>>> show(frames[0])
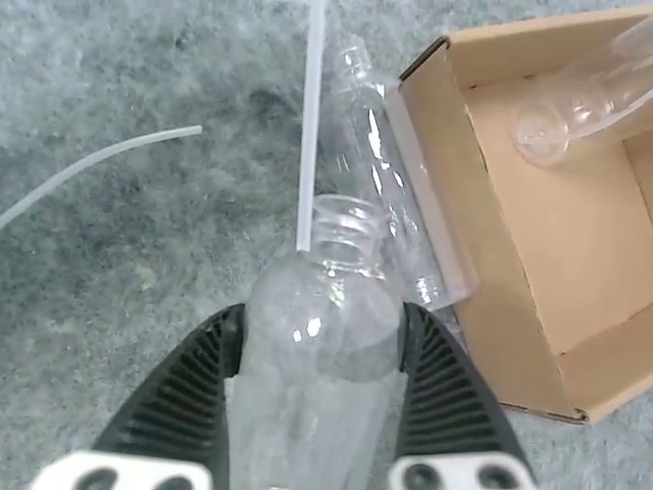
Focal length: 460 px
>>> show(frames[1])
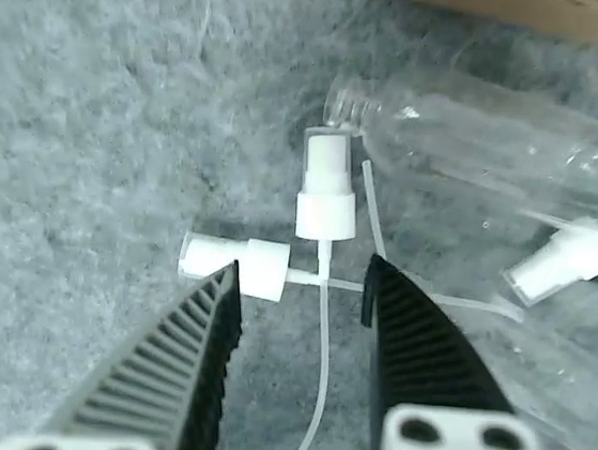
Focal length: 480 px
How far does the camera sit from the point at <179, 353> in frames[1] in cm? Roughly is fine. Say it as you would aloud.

ten centimetres

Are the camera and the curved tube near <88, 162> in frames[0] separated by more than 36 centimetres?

no

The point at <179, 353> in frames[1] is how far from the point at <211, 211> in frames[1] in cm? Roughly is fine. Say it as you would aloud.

eleven centimetres

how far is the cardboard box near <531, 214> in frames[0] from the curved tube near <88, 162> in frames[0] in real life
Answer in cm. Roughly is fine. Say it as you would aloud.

twenty-one centimetres

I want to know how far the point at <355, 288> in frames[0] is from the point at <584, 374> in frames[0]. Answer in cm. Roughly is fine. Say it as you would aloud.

thirteen centimetres

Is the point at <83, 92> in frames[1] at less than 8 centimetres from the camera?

no

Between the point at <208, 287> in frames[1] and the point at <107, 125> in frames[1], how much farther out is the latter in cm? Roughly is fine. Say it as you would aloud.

seven centimetres

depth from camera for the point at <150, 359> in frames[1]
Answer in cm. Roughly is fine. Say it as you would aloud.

ten centimetres

